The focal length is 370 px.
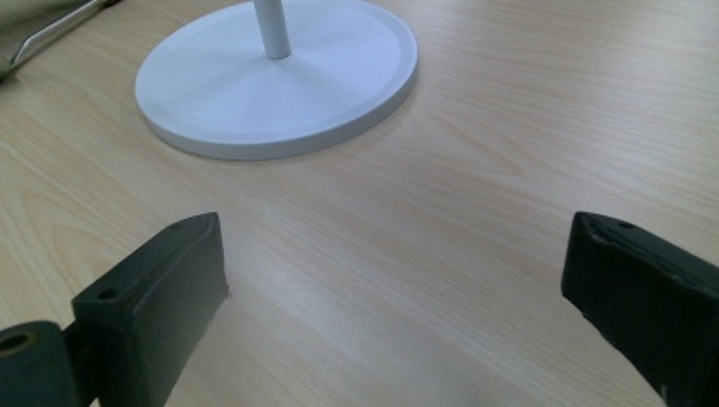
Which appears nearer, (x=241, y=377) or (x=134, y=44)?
(x=241, y=377)

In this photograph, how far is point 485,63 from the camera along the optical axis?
0.27 meters

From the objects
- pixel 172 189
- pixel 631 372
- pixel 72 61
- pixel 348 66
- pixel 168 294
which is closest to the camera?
pixel 168 294

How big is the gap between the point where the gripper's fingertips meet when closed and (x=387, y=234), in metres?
0.07

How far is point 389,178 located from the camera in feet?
0.66

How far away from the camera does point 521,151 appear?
0.684 feet

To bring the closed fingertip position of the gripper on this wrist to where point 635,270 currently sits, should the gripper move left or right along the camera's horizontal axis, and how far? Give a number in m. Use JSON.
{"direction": "right", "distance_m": 0.044}

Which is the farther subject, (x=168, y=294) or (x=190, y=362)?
(x=190, y=362)

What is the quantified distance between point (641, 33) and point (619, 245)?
304 millimetres

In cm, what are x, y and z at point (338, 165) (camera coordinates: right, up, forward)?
(-1.2, 2.1, 21.0)

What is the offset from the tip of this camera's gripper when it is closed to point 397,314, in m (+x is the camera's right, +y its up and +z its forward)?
(0.007, -0.039, 0.039)

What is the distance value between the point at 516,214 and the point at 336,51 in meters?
0.18

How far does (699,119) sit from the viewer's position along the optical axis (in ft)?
0.71

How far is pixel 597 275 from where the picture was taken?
0.260ft

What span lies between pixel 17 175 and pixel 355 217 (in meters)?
0.21

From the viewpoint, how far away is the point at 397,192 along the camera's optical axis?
195 mm

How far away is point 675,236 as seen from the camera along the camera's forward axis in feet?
0.55

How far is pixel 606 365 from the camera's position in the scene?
0.13 metres

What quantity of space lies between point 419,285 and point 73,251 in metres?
0.17

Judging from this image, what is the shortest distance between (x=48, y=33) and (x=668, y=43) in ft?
1.76

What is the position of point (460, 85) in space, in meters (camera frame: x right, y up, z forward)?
(0.070, 0.081, 0.254)

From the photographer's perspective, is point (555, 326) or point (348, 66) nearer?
point (555, 326)

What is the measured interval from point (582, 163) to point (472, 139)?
0.197 feet

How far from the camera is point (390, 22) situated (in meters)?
0.30

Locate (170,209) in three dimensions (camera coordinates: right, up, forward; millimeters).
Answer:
(-101, -3, 197)

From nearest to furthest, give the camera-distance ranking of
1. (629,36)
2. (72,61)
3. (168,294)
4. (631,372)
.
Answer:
(168,294), (631,372), (629,36), (72,61)

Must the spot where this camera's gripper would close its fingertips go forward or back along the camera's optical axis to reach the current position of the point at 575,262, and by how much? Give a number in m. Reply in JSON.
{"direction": "back", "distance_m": 0.027}
